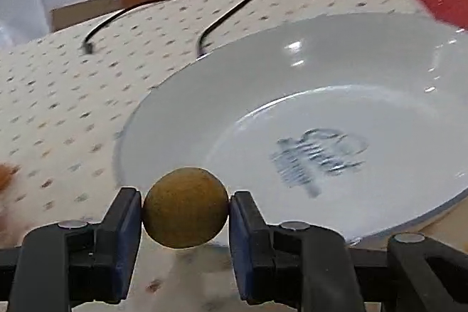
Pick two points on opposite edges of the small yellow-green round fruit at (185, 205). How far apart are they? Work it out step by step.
Real span ≈ 2.1 cm
Edge pixels: (185, 168), (185, 247)
Apparent span = 247 - 168 = 79 px
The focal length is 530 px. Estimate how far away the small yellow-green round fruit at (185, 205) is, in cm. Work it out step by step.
Distance from the camera = focal length · real span / apparent span = 530 · 2.1 / 79 = 14.1 cm
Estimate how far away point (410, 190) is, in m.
0.23
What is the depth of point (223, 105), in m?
0.33
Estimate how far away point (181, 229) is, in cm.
13.0
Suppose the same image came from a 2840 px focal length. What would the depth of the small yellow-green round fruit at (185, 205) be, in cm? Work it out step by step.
Distance from the camera = focal length · real span / apparent span = 2840 · 2.1 / 79 = 75.5 cm
